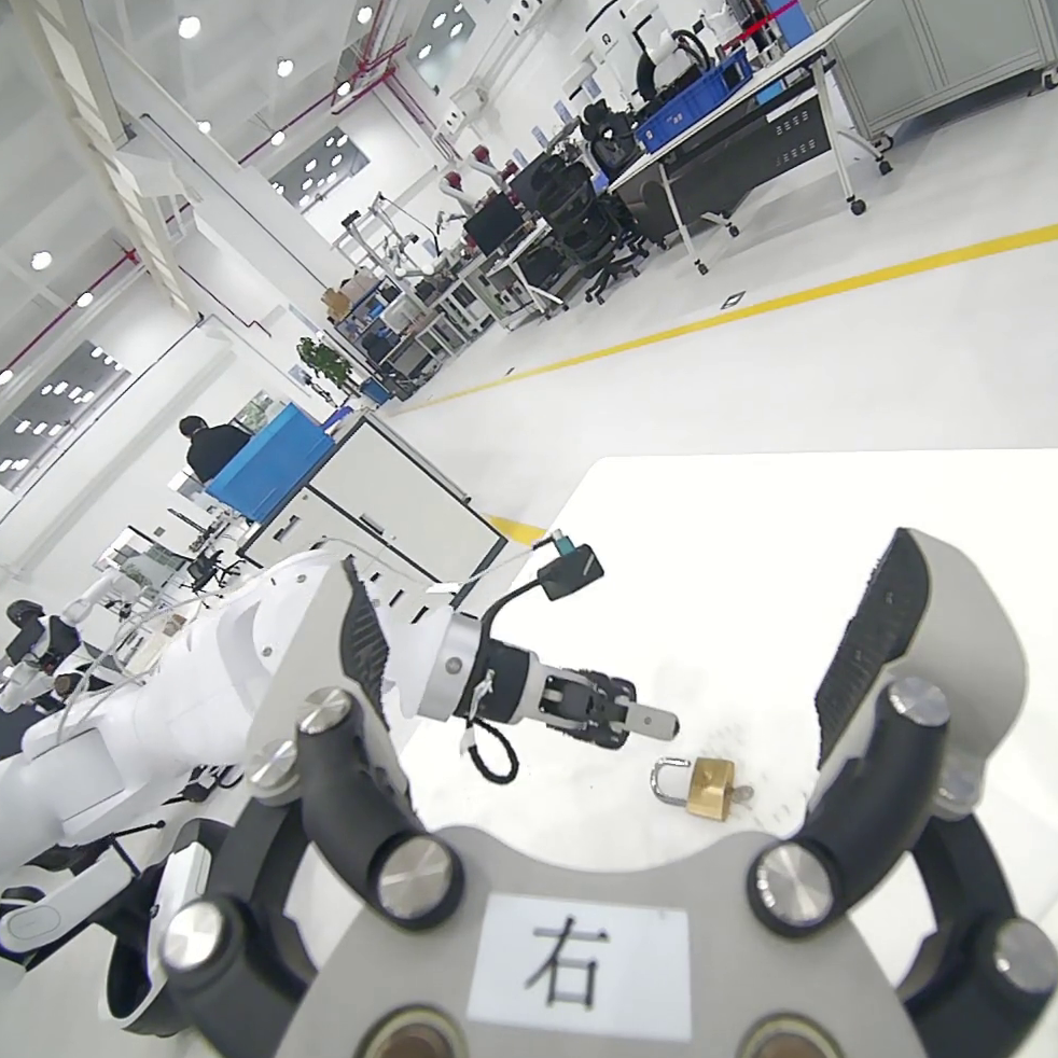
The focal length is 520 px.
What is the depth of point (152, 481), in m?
5.62
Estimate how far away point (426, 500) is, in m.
2.57
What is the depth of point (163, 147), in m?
4.17
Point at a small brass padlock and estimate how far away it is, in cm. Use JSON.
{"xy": [712, 794], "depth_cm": 40.4}
